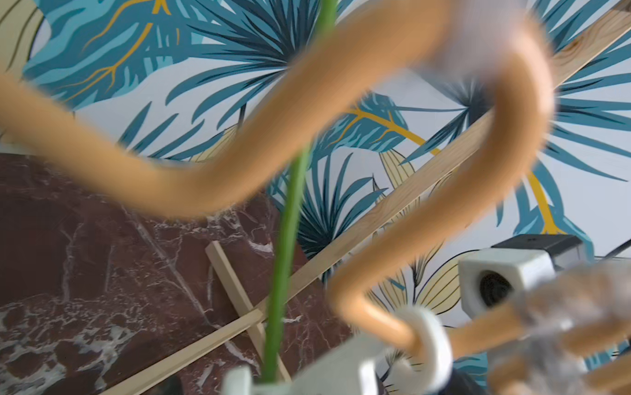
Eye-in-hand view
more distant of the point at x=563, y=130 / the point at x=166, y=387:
The point at x=563, y=130.
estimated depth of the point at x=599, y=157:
20 inches.
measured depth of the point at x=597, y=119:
20 inches.
